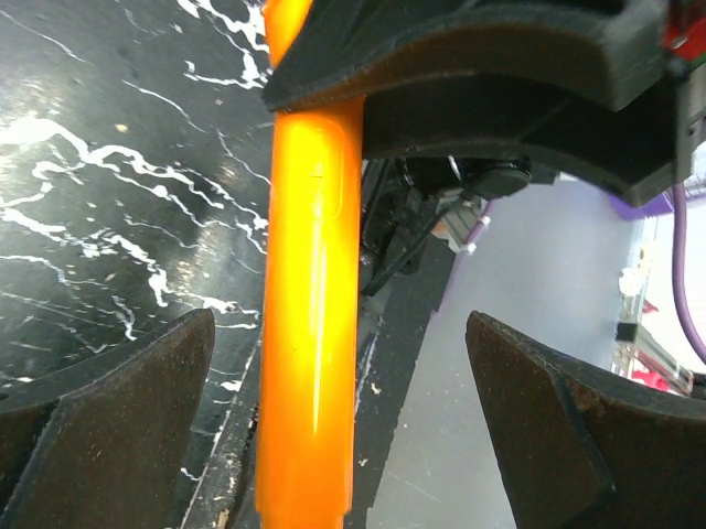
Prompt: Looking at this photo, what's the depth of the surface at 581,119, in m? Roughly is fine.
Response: roughly 0.13 m

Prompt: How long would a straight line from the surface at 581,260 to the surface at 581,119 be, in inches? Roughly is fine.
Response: roughly 20 in

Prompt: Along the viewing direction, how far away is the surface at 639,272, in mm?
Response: roughly 667 mm

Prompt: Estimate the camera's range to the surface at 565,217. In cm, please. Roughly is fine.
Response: roughly 56 cm

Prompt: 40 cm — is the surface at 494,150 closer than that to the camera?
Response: yep

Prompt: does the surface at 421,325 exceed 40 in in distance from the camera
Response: nope

